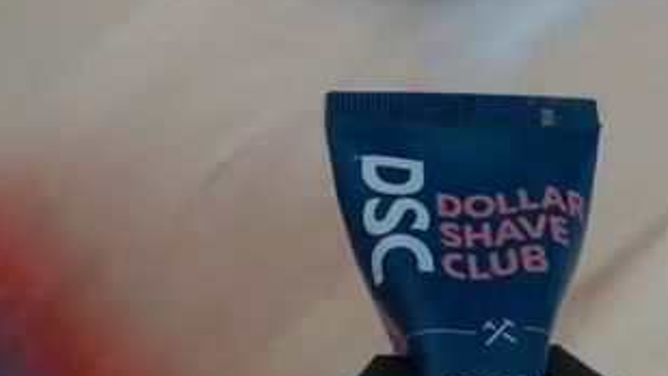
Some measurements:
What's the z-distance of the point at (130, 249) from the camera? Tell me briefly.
Maybe 20.2 cm.
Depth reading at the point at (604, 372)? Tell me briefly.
Close to 20.1 cm.
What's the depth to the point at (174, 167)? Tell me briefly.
Approximately 20.1 cm.
